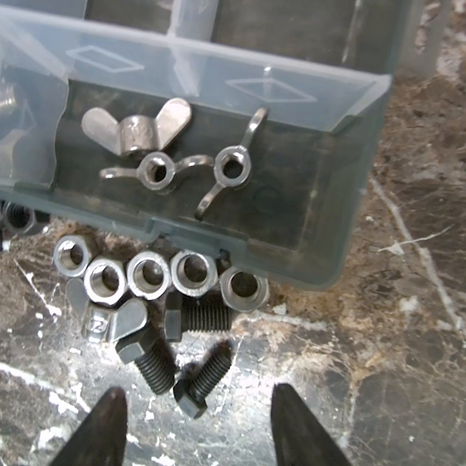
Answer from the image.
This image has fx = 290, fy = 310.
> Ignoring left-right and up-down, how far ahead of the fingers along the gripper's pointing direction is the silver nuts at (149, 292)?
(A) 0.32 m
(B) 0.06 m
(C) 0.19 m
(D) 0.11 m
B
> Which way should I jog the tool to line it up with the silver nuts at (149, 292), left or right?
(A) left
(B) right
A
